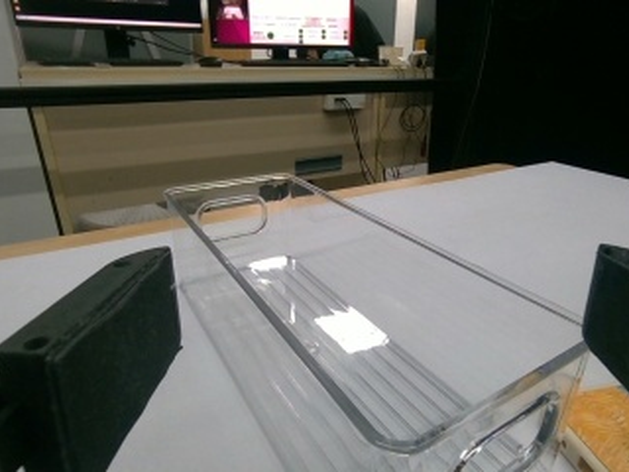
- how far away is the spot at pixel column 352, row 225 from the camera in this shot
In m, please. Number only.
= 0.269
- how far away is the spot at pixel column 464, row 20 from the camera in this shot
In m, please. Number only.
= 1.405
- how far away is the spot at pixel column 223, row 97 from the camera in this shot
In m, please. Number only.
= 1.121
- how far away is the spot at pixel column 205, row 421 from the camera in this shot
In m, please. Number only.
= 0.215
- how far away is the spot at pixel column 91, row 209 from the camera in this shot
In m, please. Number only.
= 1.371
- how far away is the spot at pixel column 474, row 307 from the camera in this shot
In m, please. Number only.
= 0.196
